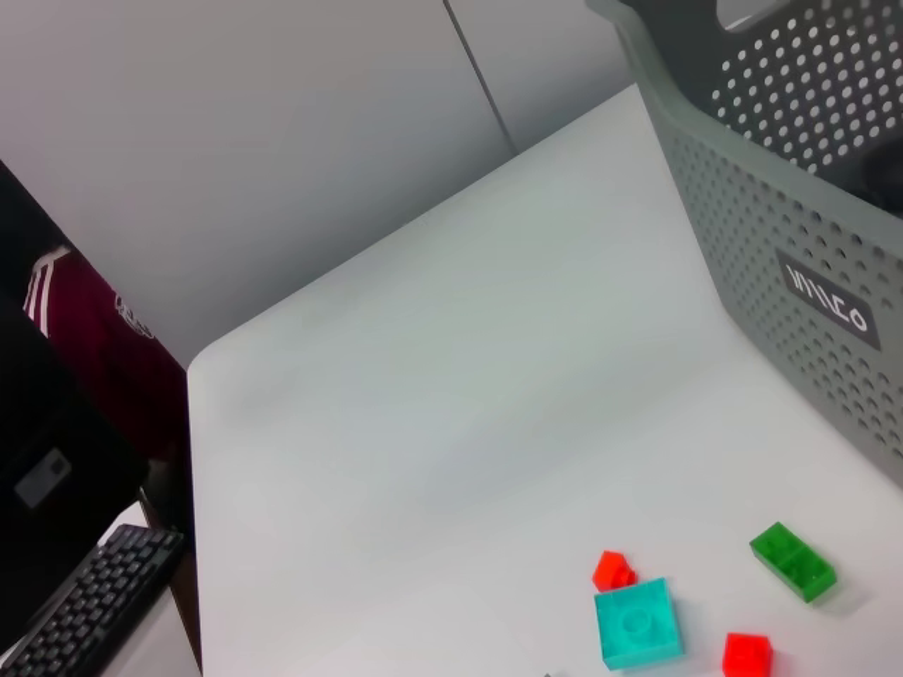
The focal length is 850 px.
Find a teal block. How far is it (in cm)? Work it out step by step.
Position in the image: (635, 624)
Edge pixels: (599, 634), (676, 617)
Apparent size = sqrt((676 - 599)**2 + (634 - 617)**2) = 79 px
True size ~ 3.3 cm
Distance from the camera = focal length * true size / apparent size = 850 * 3.3 / 79 = 35.5 cm
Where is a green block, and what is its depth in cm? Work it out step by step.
Position in the image: (793, 560)
Edge pixels: (780, 577), (809, 544)
Apparent size = sqrt((809 - 780)**2 + (577 - 544)**2) = 44 px
True size ~ 1.7 cm
Distance from the camera = focal length * true size / apparent size = 850 * 1.7 / 44 = 32.8 cm
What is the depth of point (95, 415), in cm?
78.8
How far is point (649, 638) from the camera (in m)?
0.346
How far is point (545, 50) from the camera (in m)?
0.760
